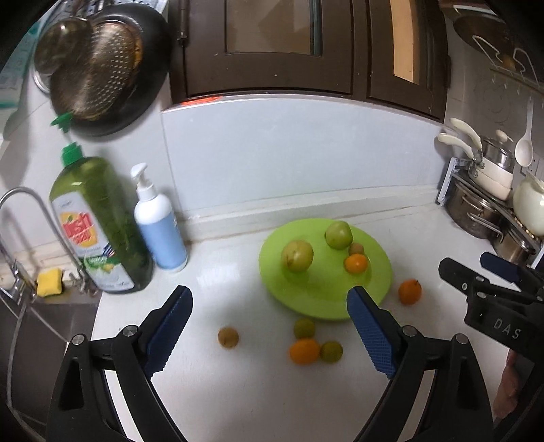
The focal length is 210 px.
Is pulling the green dish-soap bottle @ 95,218 to the left in the photo a way to move it away from the small orange fruit @ 410,289?
Answer: yes
From the camera's view, which side of the green dish-soap bottle @ 95,218 should I push, left or right, to slide it away from the small orange fruit @ 410,289?
Answer: right
Trimming the picture strip by strip from its top, does the green dish-soap bottle @ 95,218 survive longer than the small orange fruit @ 410,289?
Answer: no
